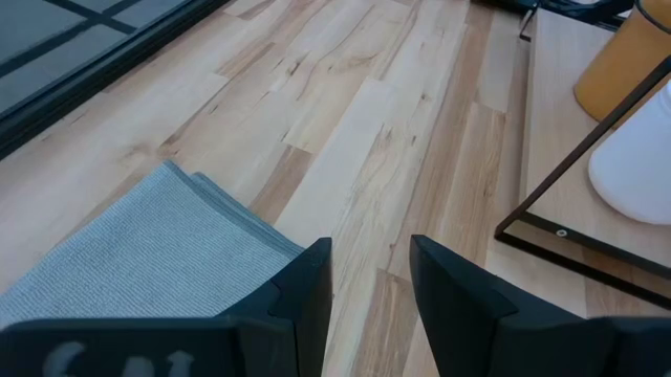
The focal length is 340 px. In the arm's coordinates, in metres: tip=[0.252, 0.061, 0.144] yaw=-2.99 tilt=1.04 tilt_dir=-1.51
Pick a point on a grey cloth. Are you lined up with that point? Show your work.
Grey cloth: pixel (175, 252)
Spot straight below the gripper: (317, 363)
Gap right in the image ~ -0.106 m
Gap up in the image ~ 0.062 m
Image right, in the arm's axes = (cos(yaw), sin(yaw)) = (cos(-2.99), sin(-2.99)) = (-0.989, -0.151)
Image up, in the arm's axes = (-sin(yaw), cos(yaw)) = (0.151, -0.989)
Move = gap right * image right + gap up * image up = -0.106 * (-0.989, -0.151) + 0.062 * (0.151, -0.989) = (0.114, -0.045) m
Goal = tip + move = (0.252, 0.061) + (0.114, -0.045) = (0.366, 0.016) m
Distance to move = sqrt(0.114**2 + (-0.045)**2) = 0.123 m
Lined up (within 0.02 m)? 0.123 >= 0.02, so no
